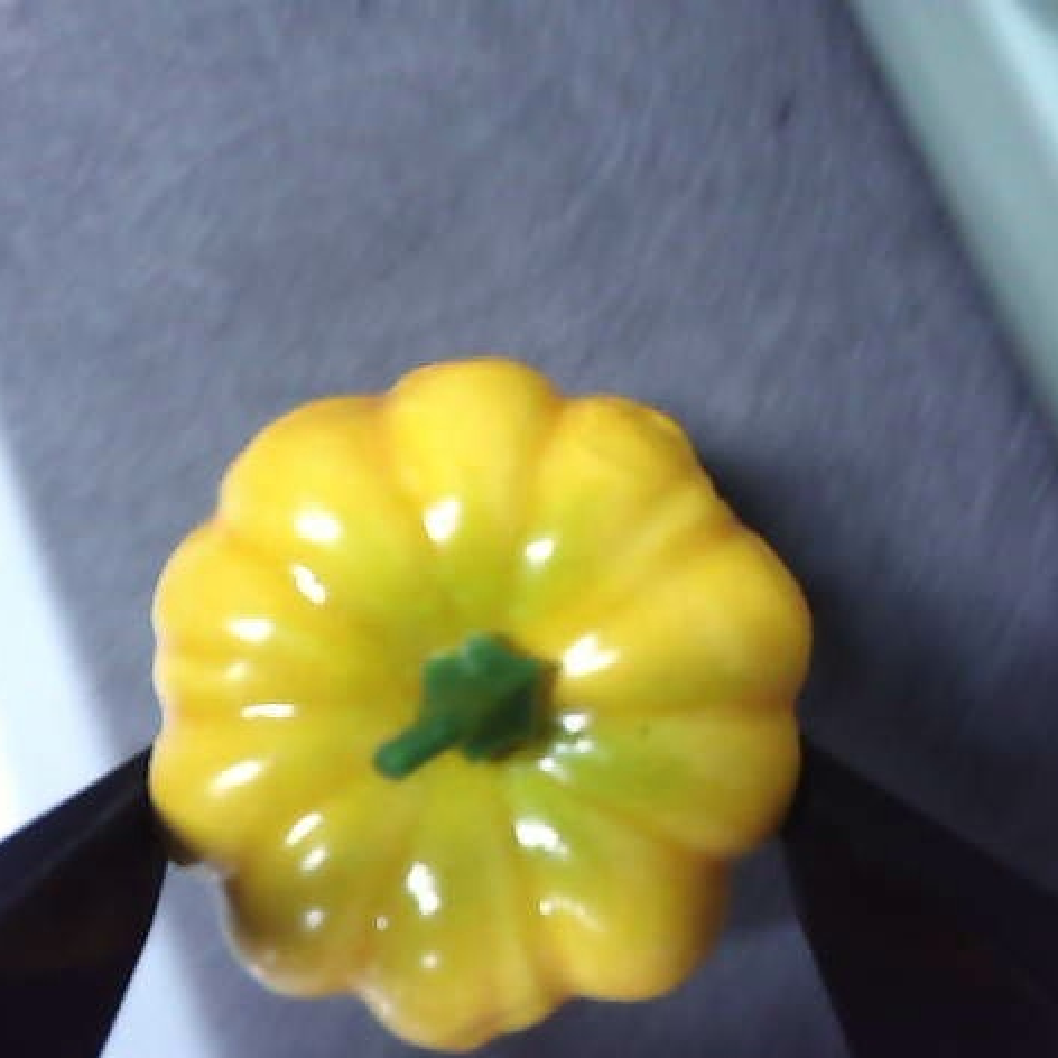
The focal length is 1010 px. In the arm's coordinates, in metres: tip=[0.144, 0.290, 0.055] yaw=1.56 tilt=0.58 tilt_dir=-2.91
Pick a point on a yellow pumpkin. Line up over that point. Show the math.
Yellow pumpkin: pixel (478, 673)
Going straight down, the gripper lands at: (481, 777)
Offset right in the picture ≈ 0.004 m
Offset up in the picture ≈ 0.011 m
Picture right, in the arm's axes = (cos(yaw), sin(yaw)) = (cos(1.56), sin(1.56)) = (0.011, 1.000)
Picture up, in the arm's axes = (-sin(yaw), cos(yaw)) = (-1.000, 0.011)
Move = offset right × picture right + offset up × picture up = 0.004 × (0.011, 1.000) + 0.011 × (-1.000, 0.011) = (-0.011, 0.004) m
Goal = tip + move = (0.144, 0.290) + (-0.011, 0.004) = (0.133, 0.294) m
Distance to move = √((-0.011)² + 0.004²) = 0.012 m
Lined up already (within 0.02 m)? 0.012 < 0.02, so yes
